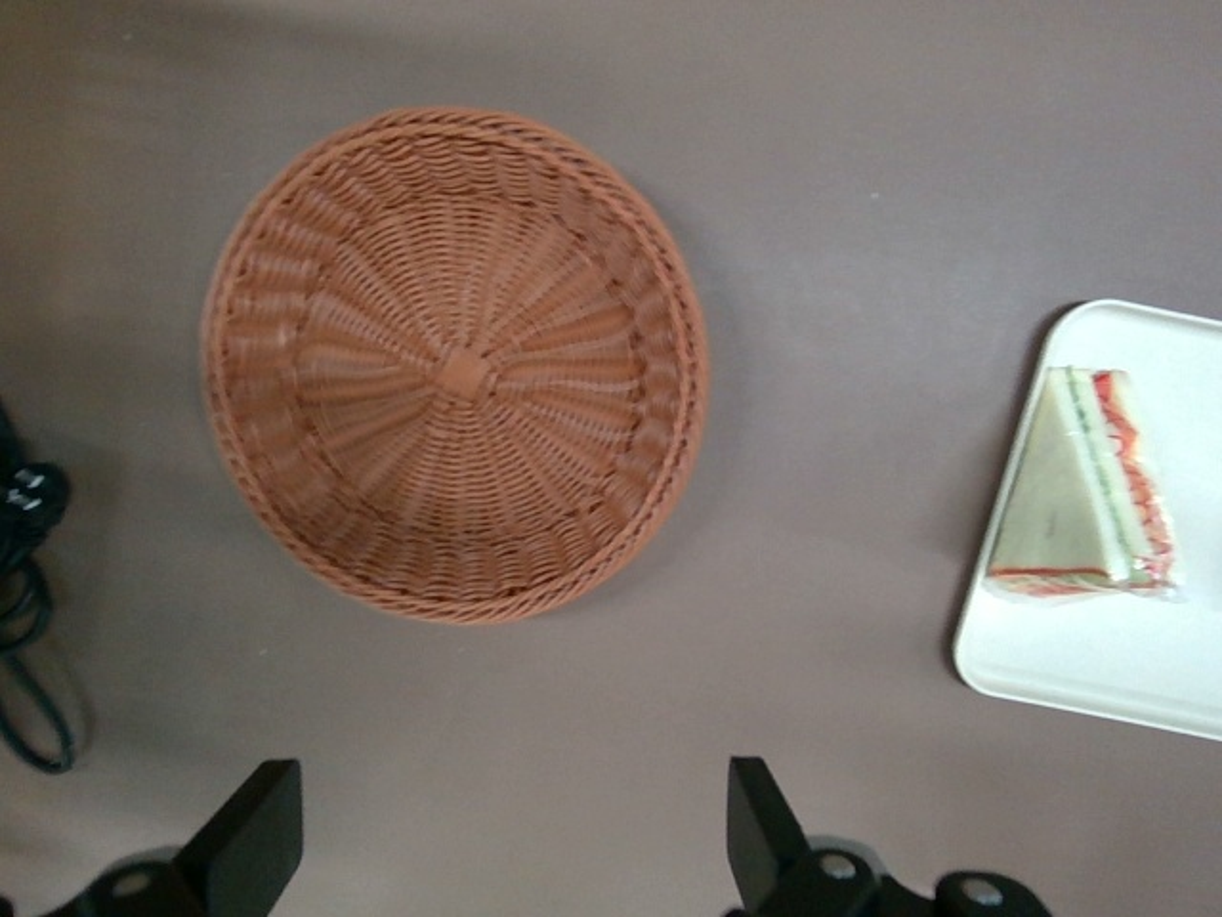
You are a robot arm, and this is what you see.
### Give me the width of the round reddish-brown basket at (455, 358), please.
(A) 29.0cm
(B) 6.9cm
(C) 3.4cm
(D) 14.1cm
A

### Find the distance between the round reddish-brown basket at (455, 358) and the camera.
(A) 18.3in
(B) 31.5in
A

